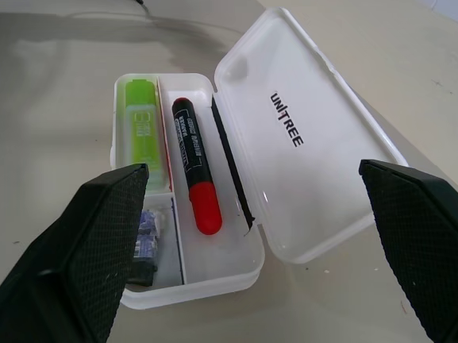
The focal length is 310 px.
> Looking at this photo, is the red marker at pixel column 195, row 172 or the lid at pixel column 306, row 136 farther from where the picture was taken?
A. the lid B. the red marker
B
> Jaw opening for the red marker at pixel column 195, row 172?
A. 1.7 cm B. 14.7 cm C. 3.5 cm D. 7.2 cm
A
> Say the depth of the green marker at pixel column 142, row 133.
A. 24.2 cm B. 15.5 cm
A
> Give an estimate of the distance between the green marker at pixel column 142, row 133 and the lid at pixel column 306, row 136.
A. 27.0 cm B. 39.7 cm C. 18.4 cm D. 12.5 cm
D
